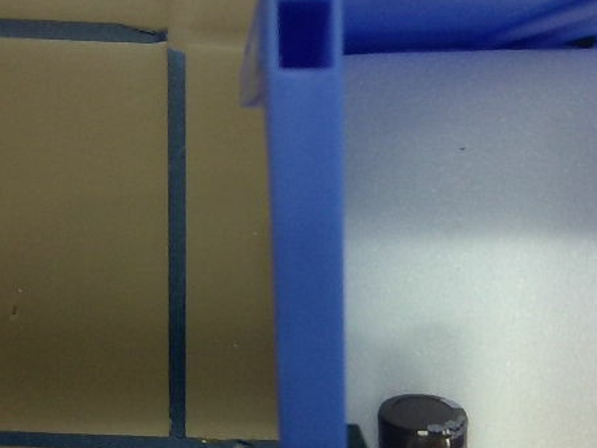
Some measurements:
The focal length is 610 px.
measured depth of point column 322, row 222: 3.8 in
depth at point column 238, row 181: 13.8 in
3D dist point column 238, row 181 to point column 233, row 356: 4.1 in
